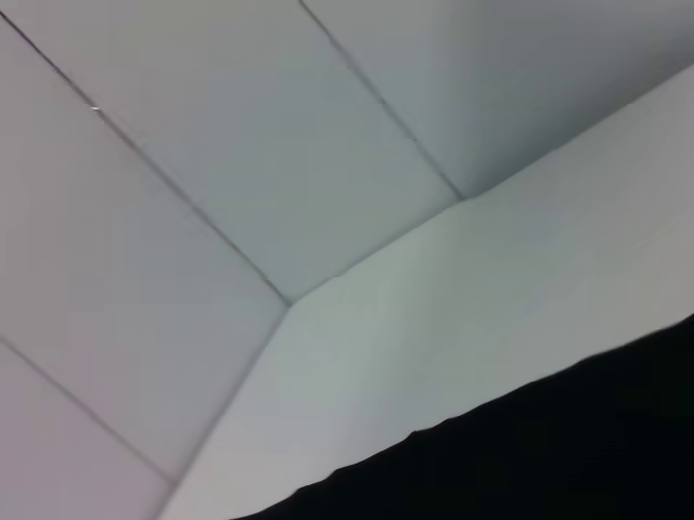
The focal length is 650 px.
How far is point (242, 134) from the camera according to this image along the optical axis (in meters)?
1.042

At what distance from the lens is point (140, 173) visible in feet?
3.625

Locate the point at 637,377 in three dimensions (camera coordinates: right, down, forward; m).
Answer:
(0.191, 0.078, 0.447)

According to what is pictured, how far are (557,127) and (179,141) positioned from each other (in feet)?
1.949

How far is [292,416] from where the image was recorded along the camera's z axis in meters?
0.833

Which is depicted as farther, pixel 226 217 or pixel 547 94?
pixel 226 217

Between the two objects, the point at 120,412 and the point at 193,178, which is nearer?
the point at 120,412

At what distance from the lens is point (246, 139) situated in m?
1.044

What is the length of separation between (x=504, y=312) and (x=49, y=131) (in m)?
0.760

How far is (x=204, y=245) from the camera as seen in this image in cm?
114.2

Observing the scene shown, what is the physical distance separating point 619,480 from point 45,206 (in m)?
0.859

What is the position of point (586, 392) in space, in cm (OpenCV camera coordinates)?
(16.6, 9.3, 47.1)

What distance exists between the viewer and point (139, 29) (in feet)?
3.221

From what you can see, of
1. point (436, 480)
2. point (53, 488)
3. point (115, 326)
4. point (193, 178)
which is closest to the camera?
point (436, 480)

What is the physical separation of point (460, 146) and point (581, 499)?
0.625 meters

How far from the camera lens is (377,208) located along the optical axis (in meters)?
1.049

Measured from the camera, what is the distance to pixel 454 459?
1.710 feet

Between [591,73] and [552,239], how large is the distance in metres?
0.268

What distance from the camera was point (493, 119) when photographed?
2.970 ft

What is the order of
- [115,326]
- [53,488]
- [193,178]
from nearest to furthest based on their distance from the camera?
[53,488] → [115,326] → [193,178]

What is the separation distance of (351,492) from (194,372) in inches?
19.62

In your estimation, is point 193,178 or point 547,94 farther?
point 193,178

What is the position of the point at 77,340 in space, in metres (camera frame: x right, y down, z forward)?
(-0.383, 0.109, 0.920)
